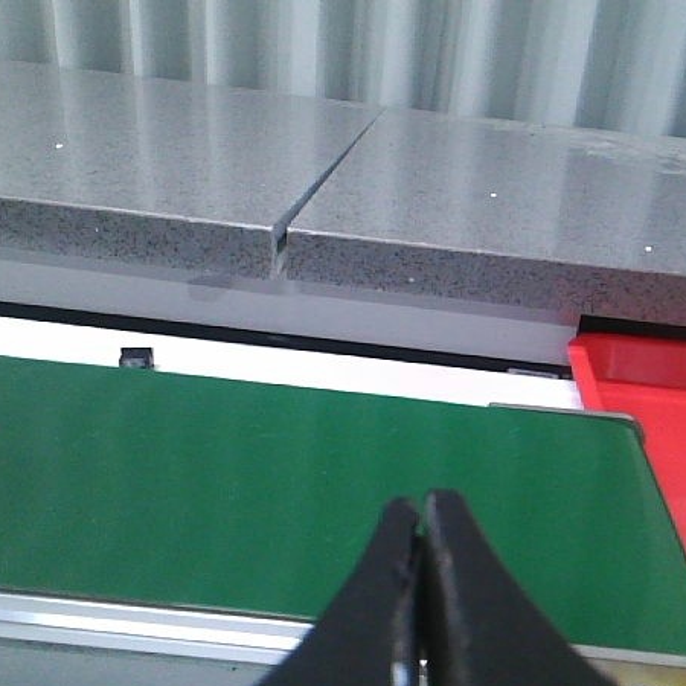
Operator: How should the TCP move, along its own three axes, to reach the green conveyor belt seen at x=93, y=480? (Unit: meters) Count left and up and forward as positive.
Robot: (+0.133, -0.083, +0.162)
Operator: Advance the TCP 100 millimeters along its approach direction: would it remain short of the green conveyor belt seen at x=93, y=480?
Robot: Yes
